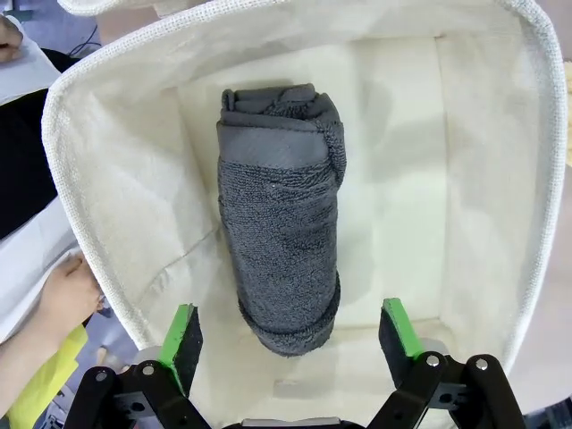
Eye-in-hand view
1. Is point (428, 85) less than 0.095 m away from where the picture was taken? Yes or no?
No
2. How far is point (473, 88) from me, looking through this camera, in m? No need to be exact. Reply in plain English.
I'd say 0.16 m.
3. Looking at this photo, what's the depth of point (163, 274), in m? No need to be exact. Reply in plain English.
I'd say 0.21 m.
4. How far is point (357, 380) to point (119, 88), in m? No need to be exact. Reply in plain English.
Around 0.29 m, point to point.
